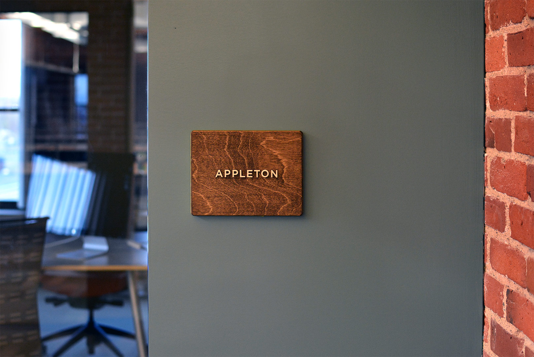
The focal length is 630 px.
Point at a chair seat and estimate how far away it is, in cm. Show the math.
Position in the image: (84, 283)
Edges: (40, 281), (127, 283)
Apparent size = sqrt((127 - 40)^2 + (283 - 281)^2) = 87 px
True size: about 41.4 cm
Depth = focal length * true size / apparent size = 630 * 41.4 / 87 = 299.8 cm
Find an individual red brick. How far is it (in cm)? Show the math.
Position in the image: (508, 261)
Edges: (490, 241), (526, 286)
Apparent size = sqrt((526 - 490)^2 + (286 - 241)^2) = 58 px
True size: about 10.5 cm
Depth = focal length * true size / apparent size = 630 * 10.5 / 58 = 114.1 cm
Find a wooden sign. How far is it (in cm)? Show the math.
Position in the image: (246, 173)
Edges: (191, 172), (301, 173)
Apparent size = sqrt((301 - 191)^2 + (173 - 172)^2) = 110 px
True size: about 21.2 cm
Depth = focal length * true size / apparent size = 630 * 21.2 / 110 = 121.4 cm
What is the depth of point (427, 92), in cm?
122.4
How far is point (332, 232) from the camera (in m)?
1.23
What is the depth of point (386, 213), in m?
1.23
